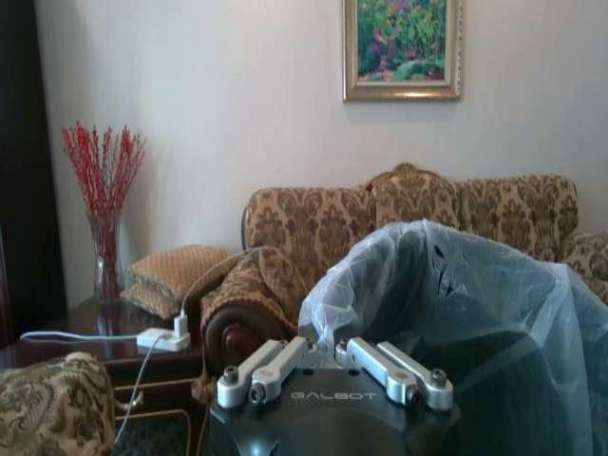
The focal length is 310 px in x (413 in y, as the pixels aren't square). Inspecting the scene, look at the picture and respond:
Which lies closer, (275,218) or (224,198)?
(275,218)

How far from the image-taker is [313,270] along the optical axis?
5.677 ft

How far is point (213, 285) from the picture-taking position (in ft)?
5.08

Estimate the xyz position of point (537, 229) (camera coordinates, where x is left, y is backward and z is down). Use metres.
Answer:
(-1.418, -1.881, 0.003)

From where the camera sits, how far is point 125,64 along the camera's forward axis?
1.89m

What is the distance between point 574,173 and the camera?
7.391ft

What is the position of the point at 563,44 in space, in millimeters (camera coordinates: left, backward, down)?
(-1840, -2193, -993)

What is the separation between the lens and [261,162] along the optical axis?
79.67 inches

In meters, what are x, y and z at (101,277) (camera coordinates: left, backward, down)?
(1.161, -1.716, 0.207)

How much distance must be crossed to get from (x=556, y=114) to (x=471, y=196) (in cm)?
97.1

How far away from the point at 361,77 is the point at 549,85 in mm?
1396

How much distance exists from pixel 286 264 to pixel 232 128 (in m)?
1.01

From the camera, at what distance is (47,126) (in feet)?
6.02

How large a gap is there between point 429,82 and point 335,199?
97.0 cm

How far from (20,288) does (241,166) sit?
4.157 feet

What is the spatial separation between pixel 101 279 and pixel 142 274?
0.39 m

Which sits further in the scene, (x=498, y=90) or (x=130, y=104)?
(x=498, y=90)

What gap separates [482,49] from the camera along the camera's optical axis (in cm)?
214.2

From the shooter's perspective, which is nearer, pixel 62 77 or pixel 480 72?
pixel 62 77

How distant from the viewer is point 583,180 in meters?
2.26

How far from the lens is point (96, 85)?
1880mm
